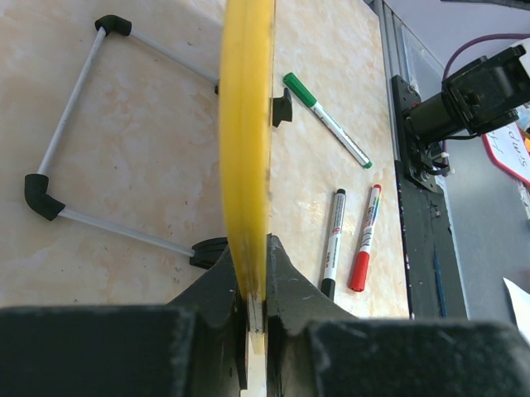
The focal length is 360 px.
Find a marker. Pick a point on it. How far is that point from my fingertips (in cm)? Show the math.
Where the fingertips would meet: pixel (255, 245), depth ~ 14.9 cm
Marker: pixel (291, 82), depth ~ 36.7 cm
Ahead = object depth - fingertip depth = 36.7 - 14.9 = 21.8 cm
Right of the fingertips ~ 3.8 cm
Down from the fingertips ~ -13.9 cm
Straight-line distance = sqrt(ahead**2 + right**2 + down**2) = sqrt(21.8**2 + 3.8**2 + (-13.9)**2) = 26.1 cm
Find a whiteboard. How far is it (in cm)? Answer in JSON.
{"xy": [503, 141], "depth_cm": 78.9}
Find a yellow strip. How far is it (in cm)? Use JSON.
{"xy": [248, 32], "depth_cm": 5.9}
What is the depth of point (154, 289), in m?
0.209
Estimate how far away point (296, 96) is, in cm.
37.7
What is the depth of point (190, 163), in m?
0.257
